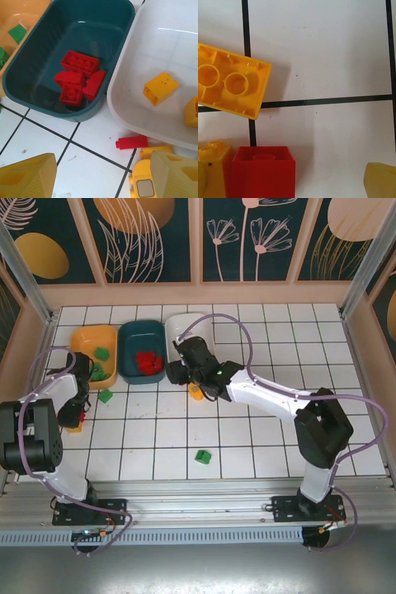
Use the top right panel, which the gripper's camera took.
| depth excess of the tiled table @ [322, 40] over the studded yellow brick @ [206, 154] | 4.2 centimetres |
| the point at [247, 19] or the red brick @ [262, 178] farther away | the point at [247, 19] |
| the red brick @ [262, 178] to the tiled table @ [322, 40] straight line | 9.4 centimetres |
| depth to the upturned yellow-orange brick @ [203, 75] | 10.4 centimetres |
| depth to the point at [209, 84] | 10.8 centimetres |
